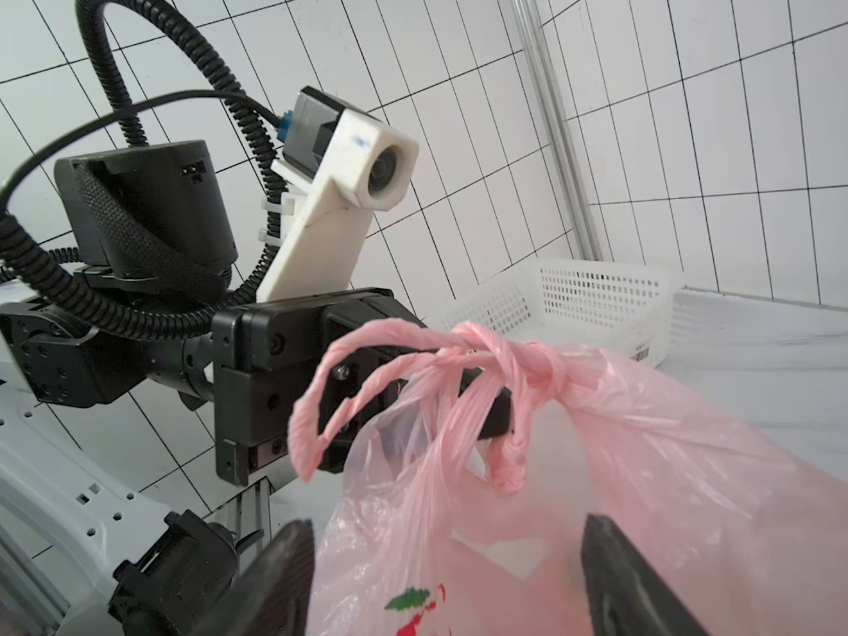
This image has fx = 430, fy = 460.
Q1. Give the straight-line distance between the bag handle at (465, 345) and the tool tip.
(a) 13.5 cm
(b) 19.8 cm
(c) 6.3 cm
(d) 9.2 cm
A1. c

